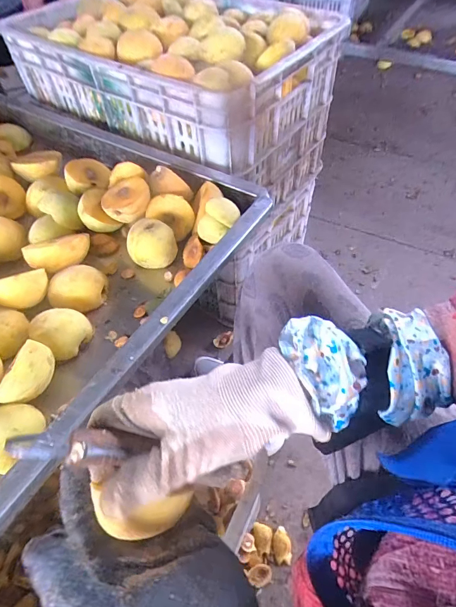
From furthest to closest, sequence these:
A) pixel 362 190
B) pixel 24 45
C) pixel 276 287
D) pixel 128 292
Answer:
1. pixel 362 190
2. pixel 24 45
3. pixel 128 292
4. pixel 276 287

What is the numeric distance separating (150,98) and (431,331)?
1.605 ft

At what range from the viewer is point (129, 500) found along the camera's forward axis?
20.7 centimetres

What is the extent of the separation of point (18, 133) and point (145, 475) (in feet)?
2.262

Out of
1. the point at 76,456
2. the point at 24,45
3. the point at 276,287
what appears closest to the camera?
the point at 76,456

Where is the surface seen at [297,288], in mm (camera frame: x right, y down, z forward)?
(71, -15, 382)

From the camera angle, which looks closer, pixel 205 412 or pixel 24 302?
pixel 205 412

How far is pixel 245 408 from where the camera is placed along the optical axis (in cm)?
23.3

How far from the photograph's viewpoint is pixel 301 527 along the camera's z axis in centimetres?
65.9

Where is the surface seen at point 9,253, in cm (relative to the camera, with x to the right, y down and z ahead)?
(-28.7, -6.6, 50.5)

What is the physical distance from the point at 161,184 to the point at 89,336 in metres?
0.232

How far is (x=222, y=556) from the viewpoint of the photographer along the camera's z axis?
0.775ft

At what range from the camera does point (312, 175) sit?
0.816 m

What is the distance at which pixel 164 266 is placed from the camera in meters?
0.495

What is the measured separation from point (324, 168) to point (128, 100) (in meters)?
0.898

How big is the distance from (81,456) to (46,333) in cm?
21.9

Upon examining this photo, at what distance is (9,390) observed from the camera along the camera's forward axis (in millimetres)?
366

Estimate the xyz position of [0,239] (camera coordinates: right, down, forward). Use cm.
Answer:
(-29.6, -8.4, 50.1)

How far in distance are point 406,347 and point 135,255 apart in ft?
1.137

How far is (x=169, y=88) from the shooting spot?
498mm

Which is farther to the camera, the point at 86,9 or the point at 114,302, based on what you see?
the point at 86,9

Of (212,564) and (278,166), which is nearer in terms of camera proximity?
(212,564)

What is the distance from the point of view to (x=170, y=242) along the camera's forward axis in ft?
1.572
